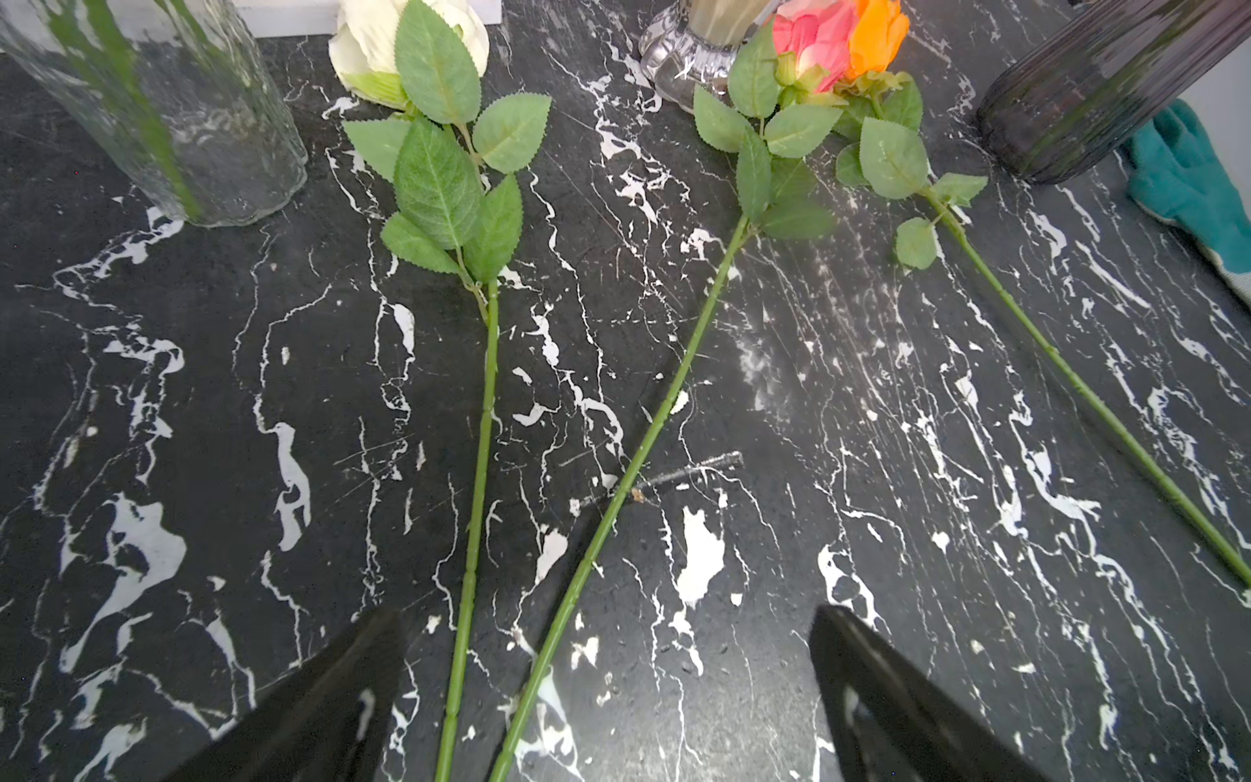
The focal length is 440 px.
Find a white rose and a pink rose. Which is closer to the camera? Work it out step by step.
White rose: pixel (362, 44), depth ≈ 22.7 cm
Pink rose: pixel (801, 39), depth ≈ 30.1 cm
Comparison: 22.7 < 30.1
Closer: white rose
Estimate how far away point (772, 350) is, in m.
0.266
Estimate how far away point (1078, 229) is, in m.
0.368
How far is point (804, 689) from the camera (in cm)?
20.9
